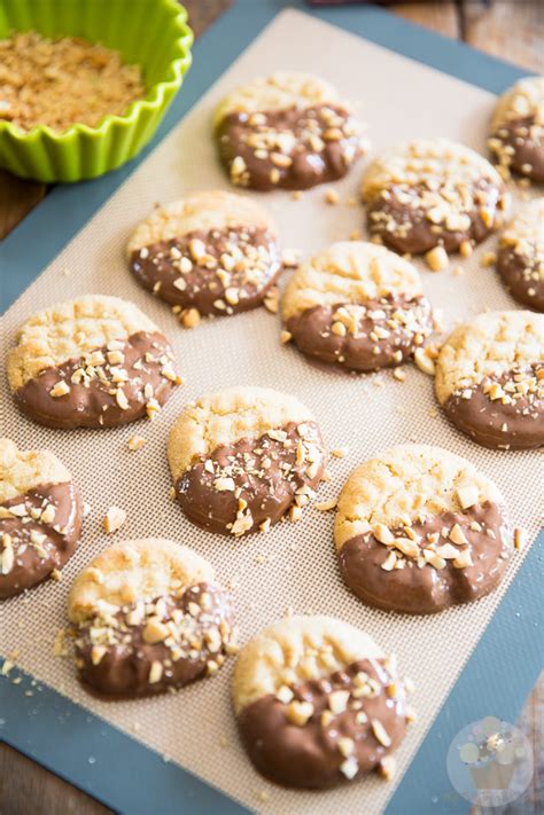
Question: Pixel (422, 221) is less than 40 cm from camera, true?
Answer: No

